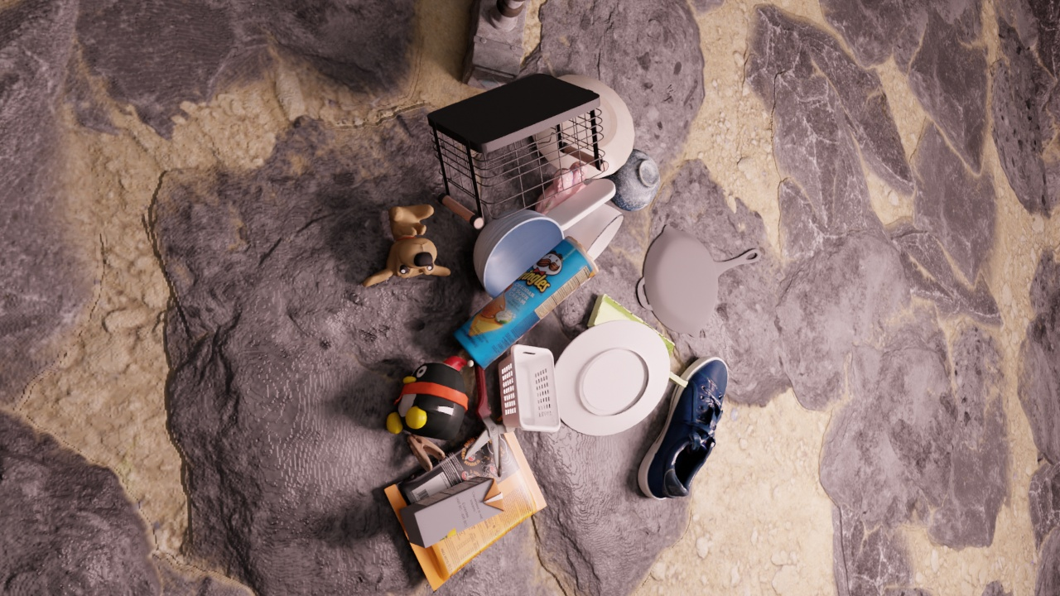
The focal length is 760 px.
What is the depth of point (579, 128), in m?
1.258
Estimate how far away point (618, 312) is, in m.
1.275
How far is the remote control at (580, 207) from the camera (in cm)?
119.8
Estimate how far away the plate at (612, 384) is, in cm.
122.9
